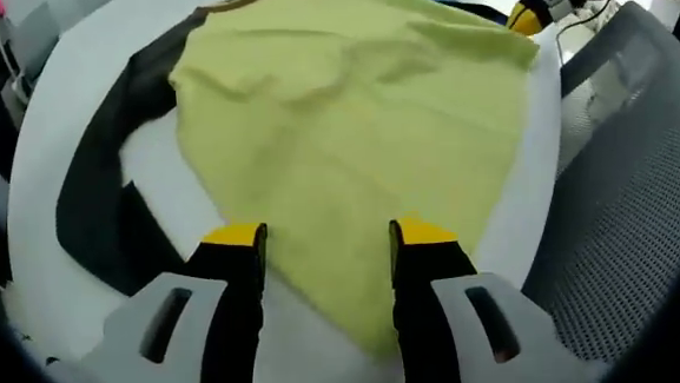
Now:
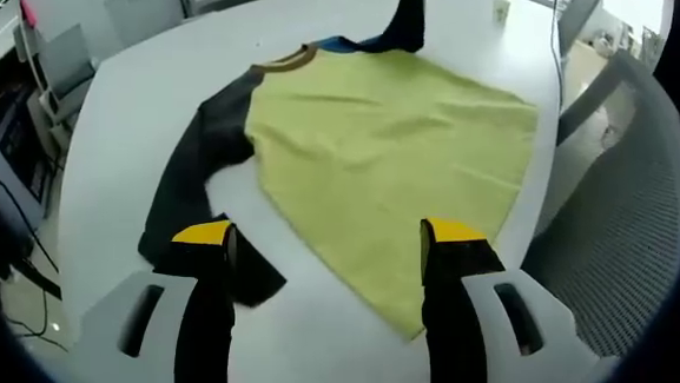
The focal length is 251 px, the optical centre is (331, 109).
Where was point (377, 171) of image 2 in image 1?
[326, 115]
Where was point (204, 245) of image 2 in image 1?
on the gripper
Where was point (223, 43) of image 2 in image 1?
out of view
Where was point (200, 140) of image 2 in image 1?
[127, 92]
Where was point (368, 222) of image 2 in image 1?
[308, 187]
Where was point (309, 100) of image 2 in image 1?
[252, 35]
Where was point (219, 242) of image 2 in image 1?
on the gripper
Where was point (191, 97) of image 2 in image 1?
[132, 49]
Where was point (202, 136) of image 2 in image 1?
[129, 87]
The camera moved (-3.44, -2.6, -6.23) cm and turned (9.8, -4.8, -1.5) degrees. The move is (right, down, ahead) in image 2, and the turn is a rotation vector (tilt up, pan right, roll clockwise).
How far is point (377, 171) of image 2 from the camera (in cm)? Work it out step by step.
Match in image 1: (326, 115)
Lens distortion: small
Without the rotation = (326, 115) rotated by (-9.8, 4.8, 1.5) degrees = (346, 159)
Disparity in x = 346 - 377 = -31 px
Pixels from centre = 346 - 331 = 15 px
Depth = (focal length * move right - pixels from centre * move ahead) / disparity = (251 * (-3.44) - 15 * (-6.23)) / (-31) = (-863.44 - (-93.45)) / (-31) = -769.99 / (-31) = 24.8 cm
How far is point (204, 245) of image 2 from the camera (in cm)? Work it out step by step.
Match in image 1: it moves with the camera, so can't triangulate
Estimated depth ~ 7.8 cm
